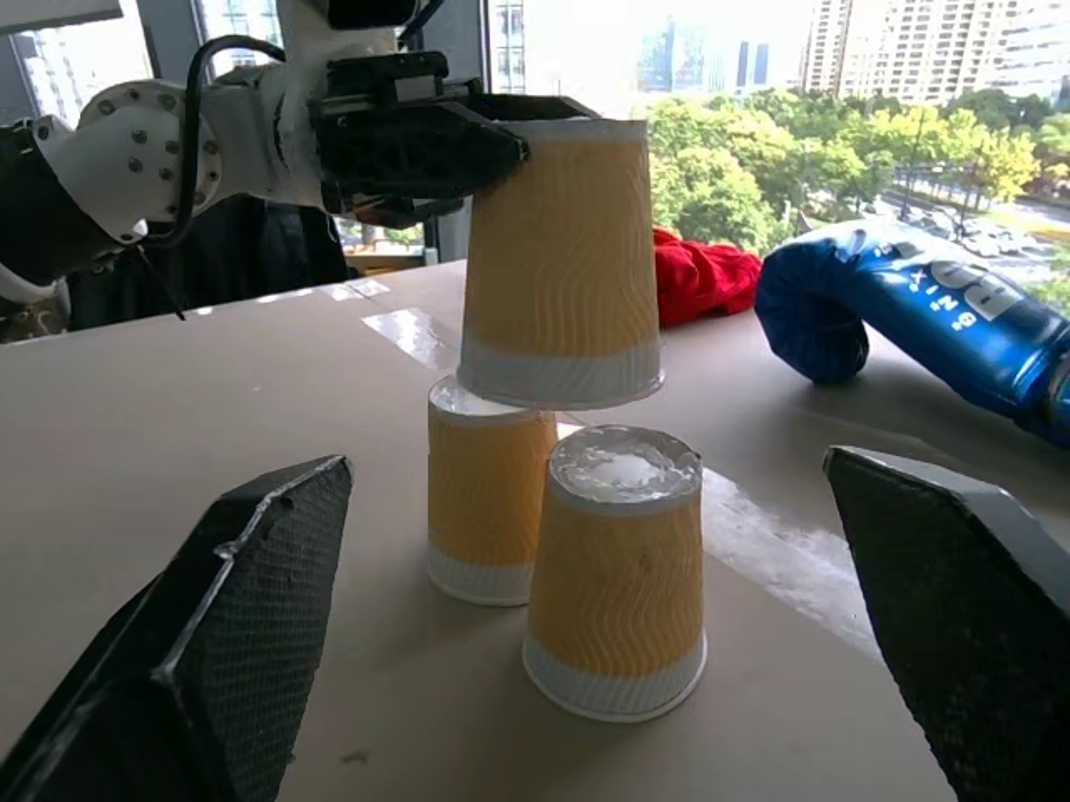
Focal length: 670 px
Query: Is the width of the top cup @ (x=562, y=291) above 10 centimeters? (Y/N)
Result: N.
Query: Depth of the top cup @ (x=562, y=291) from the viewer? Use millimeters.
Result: About 224 millimeters.
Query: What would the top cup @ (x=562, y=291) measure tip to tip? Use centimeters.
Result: About 9.4 centimeters.
